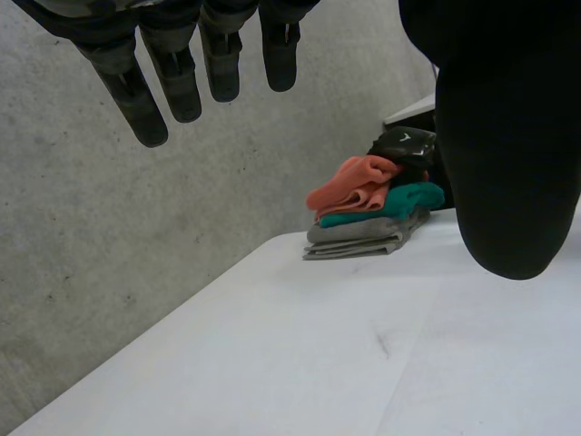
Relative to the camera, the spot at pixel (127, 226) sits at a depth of 71.4cm.
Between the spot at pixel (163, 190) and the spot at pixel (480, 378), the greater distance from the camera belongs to the spot at pixel (163, 190).
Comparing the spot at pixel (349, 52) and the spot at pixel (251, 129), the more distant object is the spot at pixel (349, 52).
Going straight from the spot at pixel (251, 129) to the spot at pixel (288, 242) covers 34.9cm.
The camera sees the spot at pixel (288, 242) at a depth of 92.7cm.
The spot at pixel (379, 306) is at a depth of 48.0cm.
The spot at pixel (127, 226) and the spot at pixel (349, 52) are 127.3cm apart.
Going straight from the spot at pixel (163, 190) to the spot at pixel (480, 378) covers 68.5cm.
